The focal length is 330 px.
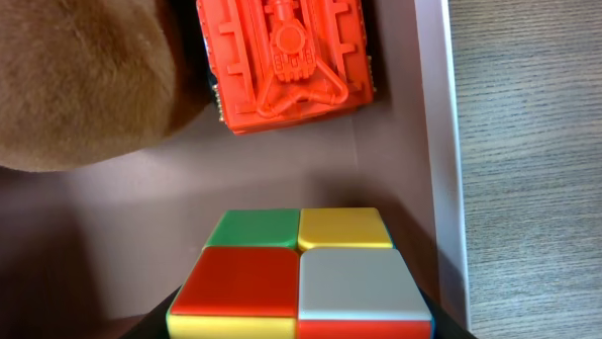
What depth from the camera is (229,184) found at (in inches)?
6.49

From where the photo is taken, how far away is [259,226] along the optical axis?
3.47 inches

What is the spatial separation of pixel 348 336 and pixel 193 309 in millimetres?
30

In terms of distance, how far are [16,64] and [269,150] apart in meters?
0.101

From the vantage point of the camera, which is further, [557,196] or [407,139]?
[557,196]

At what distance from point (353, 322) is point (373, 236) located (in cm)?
2.7

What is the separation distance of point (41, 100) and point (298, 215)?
0.074 m

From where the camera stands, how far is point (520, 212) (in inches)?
7.13

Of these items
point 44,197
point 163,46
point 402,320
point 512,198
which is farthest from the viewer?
point 512,198

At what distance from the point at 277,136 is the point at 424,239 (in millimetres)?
89

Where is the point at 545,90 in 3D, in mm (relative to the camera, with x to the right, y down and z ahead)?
(131, -42, 173)

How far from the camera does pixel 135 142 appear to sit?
0.345 ft

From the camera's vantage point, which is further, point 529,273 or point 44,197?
point 529,273

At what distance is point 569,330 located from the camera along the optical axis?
194mm

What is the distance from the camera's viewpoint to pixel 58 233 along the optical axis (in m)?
0.157

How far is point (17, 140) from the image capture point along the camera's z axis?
0.290 feet

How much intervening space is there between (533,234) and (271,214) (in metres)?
0.168

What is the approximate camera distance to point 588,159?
180 mm

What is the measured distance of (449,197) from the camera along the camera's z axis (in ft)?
0.289

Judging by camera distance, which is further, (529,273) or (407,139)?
(529,273)

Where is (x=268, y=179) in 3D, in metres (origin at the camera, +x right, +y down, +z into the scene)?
(-0.017, 0.005, 0.166)

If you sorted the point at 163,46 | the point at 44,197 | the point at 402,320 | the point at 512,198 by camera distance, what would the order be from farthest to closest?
the point at 512,198
the point at 44,197
the point at 163,46
the point at 402,320

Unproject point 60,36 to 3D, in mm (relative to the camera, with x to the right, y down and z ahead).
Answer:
(-60, -33, 81)
